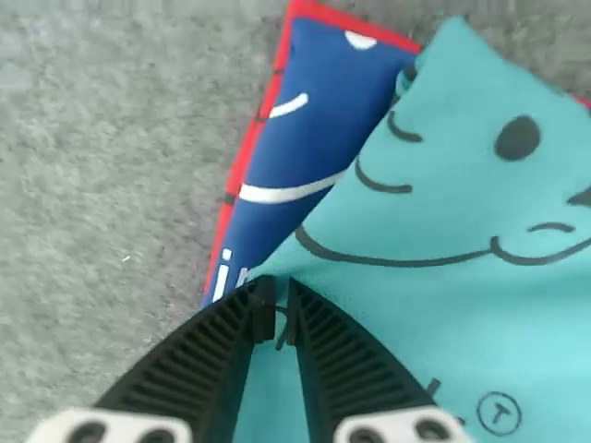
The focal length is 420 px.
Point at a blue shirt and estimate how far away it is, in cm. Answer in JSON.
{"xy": [315, 138], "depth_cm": 11.7}
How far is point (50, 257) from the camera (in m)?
0.154
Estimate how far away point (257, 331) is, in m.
0.117
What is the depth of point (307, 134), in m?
0.117
